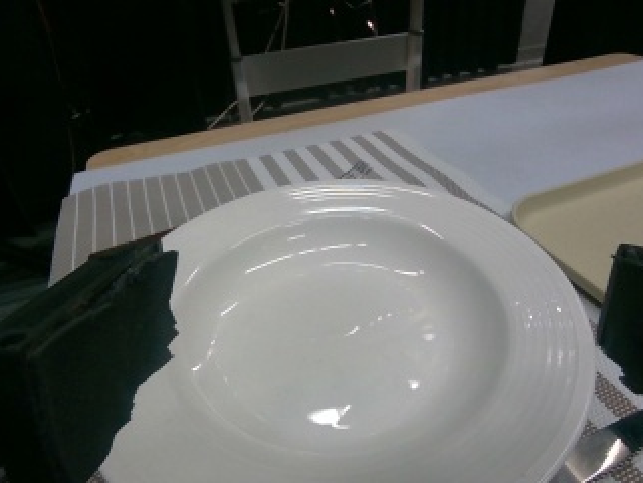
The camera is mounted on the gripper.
what depth is the point at [589, 359] at
0.16m
Compare the point at [55, 153] with the point at [631, 304]: which one is closer to the camera?
the point at [631, 304]
Is the camera more than 1m away from the point at [479, 45]?
yes
Along the viewing direction, how far away is the point at [167, 123]?
1.65m
